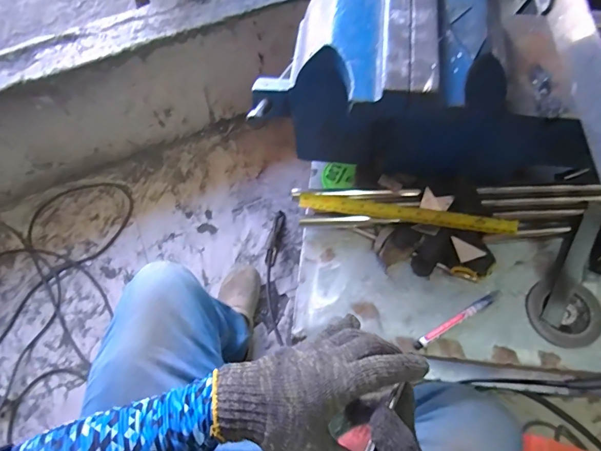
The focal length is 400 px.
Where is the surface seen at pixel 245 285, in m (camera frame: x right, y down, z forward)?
(-0.145, 0.157, 1.041)

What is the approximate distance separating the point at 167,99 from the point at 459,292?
965mm

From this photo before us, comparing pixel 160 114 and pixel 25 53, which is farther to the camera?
pixel 160 114

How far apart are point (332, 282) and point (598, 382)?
1.121 feet

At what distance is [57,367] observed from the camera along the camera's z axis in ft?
3.36

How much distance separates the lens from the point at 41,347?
1039 mm

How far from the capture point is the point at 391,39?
364 mm

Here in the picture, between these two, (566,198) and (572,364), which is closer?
(572,364)

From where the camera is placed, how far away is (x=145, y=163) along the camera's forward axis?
4.166 ft

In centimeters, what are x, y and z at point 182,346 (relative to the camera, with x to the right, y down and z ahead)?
(-15.8, 16.1, 52.9)

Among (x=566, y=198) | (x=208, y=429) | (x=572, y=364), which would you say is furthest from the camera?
(x=566, y=198)

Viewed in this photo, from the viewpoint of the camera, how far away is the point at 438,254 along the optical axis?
53.1 centimetres

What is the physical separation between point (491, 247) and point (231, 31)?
33.04 inches

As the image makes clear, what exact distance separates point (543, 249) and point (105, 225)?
3.659 feet

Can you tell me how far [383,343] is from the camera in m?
0.38

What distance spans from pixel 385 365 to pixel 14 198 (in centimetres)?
131.2

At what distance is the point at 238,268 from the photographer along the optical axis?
1.11 metres

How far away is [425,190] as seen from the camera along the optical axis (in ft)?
1.80

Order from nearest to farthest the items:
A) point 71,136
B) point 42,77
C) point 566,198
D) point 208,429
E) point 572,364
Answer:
point 208,429 → point 572,364 → point 566,198 → point 42,77 → point 71,136

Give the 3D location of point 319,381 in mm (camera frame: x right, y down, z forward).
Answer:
(16, 134, 342)

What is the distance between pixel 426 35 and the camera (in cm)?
36.3

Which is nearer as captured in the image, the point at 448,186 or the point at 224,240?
the point at 448,186

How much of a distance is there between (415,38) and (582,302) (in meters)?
0.40
